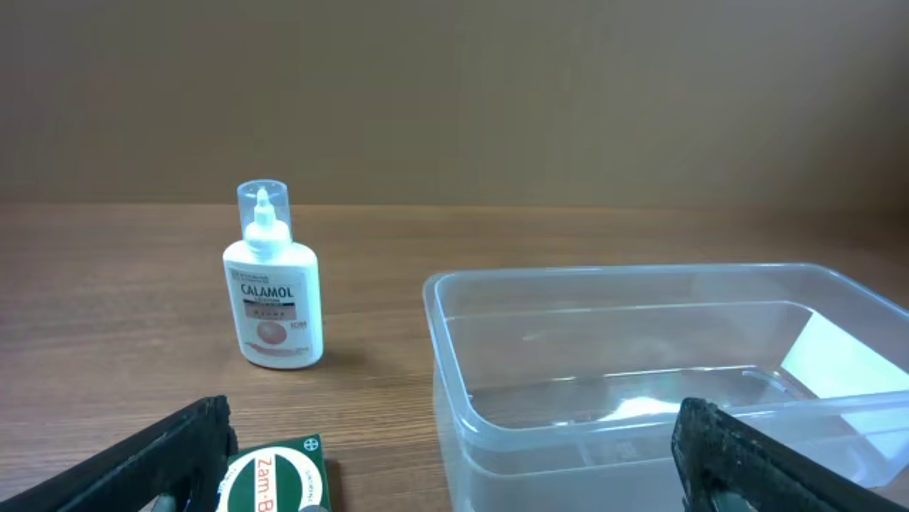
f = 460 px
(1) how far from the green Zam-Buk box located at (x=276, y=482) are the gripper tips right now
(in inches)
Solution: 7.4 inches, roughly.
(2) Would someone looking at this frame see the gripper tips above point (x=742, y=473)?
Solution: Yes.
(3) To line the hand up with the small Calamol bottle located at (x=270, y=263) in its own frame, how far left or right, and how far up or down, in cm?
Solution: Go 11.8 centimeters left and 6.1 centimeters down.
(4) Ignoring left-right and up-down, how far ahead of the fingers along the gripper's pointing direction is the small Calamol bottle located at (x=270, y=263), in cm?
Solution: About 19.1 centimeters along the axis.
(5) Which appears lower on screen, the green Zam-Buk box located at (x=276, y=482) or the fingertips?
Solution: In the image, the green Zam-Buk box located at (x=276, y=482) appears lower than the fingertips.
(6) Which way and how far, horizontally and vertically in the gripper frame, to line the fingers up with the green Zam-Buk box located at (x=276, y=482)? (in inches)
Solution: The gripper should go 3.6 inches left and 5.4 inches down.
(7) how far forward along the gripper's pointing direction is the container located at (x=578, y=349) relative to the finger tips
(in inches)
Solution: About 8.3 inches along the axis.
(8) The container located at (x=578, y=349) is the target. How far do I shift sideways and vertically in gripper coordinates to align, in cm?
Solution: To center the container located at (x=578, y=349) on the tool axis, the gripper moves 9.3 centimeters right and 14.3 centimeters down.
